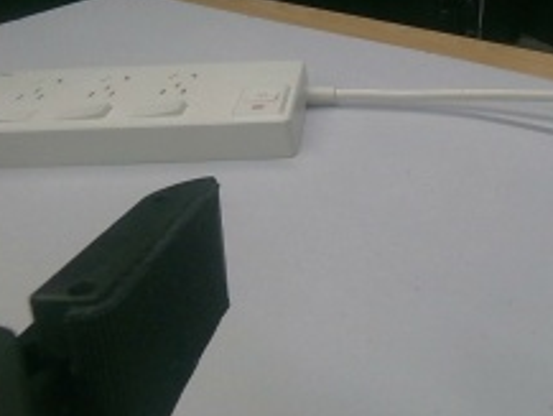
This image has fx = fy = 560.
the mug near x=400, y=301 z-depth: No mug in view
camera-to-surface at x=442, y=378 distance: 7.5 inches
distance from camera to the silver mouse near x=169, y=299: No silver mouse visible
